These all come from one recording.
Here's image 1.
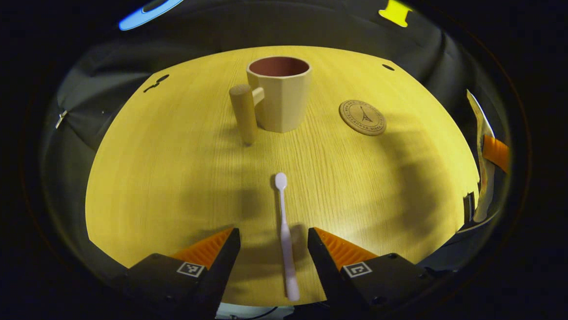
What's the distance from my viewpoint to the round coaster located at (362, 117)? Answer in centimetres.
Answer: 24.2 cm
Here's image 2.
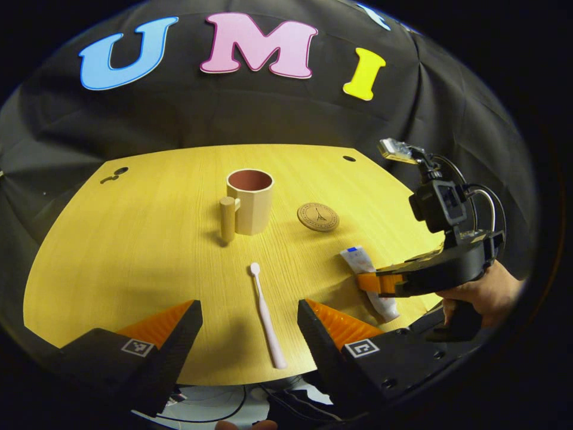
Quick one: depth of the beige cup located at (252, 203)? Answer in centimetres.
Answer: 29.5 cm
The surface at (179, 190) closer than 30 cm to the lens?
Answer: no
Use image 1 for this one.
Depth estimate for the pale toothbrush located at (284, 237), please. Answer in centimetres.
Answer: 15.2 cm
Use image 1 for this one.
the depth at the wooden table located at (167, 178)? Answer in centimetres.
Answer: 18.3 cm
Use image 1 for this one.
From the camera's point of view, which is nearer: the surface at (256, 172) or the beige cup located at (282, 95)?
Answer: the beige cup located at (282, 95)
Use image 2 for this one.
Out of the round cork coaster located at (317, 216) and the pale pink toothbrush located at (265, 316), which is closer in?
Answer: the pale pink toothbrush
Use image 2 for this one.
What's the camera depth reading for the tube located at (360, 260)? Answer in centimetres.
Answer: 30.5 cm
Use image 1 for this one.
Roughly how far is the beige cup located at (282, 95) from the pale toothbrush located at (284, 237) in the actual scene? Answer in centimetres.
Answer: 18.0 cm
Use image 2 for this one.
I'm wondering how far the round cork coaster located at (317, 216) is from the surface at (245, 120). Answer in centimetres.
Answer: 45.4 cm
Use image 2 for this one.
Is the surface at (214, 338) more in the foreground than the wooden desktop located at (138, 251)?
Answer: yes
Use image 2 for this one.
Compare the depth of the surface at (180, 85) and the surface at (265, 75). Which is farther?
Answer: the surface at (265, 75)
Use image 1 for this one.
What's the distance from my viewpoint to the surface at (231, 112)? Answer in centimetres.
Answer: 24.4 cm
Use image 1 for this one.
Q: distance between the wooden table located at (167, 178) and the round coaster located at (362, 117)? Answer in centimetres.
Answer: 33.6 cm
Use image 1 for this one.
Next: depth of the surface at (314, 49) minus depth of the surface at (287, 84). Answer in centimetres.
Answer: 25.0 cm
